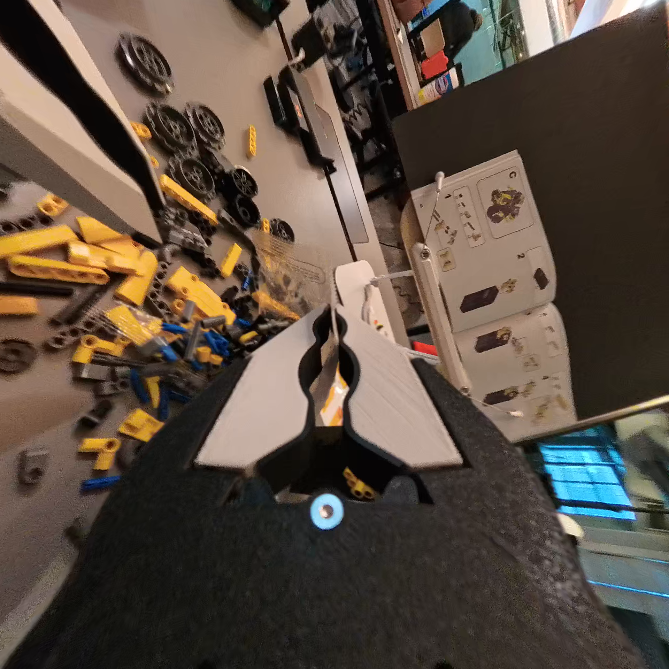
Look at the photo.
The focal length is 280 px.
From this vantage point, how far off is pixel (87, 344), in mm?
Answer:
159 millimeters
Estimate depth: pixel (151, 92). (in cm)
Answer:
22.9 centimeters
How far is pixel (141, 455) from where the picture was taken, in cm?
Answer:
6.6 centimeters
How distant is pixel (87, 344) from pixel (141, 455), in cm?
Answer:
13.4 centimeters
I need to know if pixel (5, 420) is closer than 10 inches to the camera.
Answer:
yes
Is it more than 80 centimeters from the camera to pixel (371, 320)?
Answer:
no
